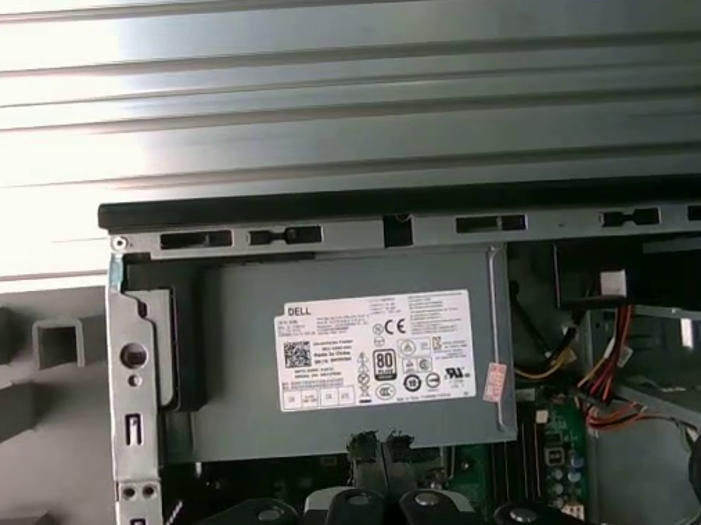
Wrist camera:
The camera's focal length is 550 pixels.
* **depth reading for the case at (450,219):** 21.0 centimetres
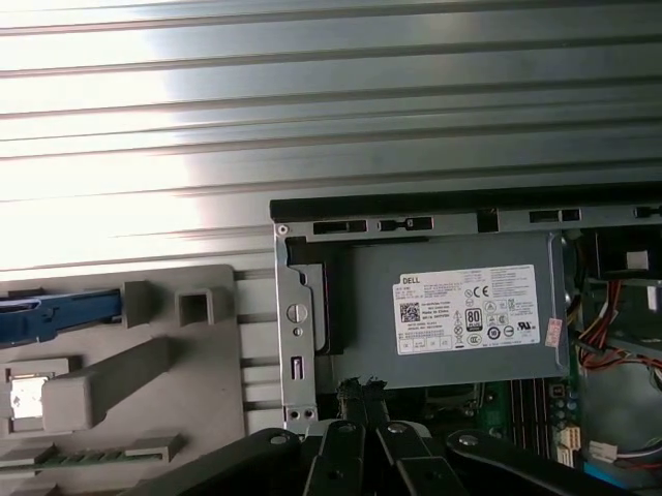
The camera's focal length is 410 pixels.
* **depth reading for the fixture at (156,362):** 33.8 centimetres
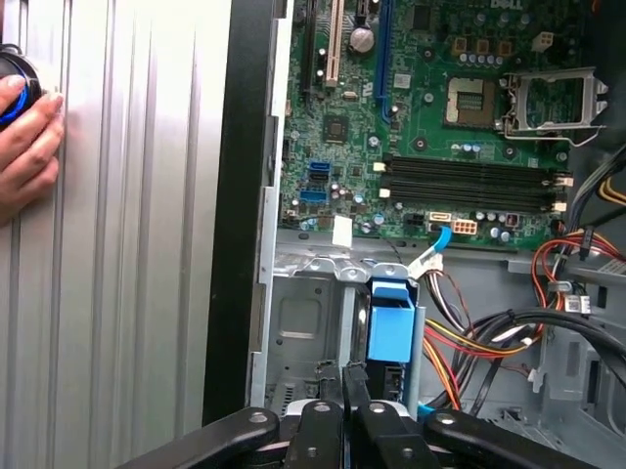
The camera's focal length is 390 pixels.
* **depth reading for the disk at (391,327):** 19.2 centimetres
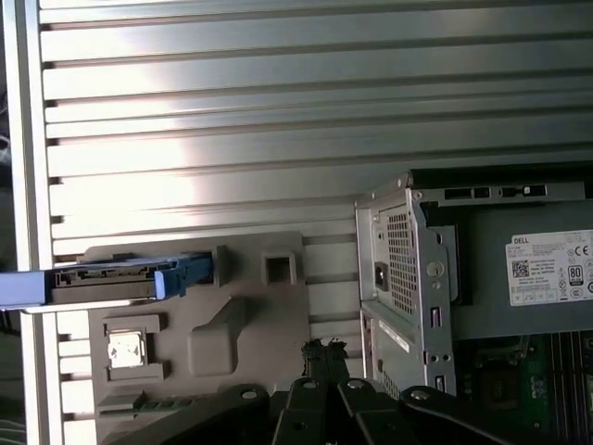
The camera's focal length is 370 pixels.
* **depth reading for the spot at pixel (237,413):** 9.8 centimetres
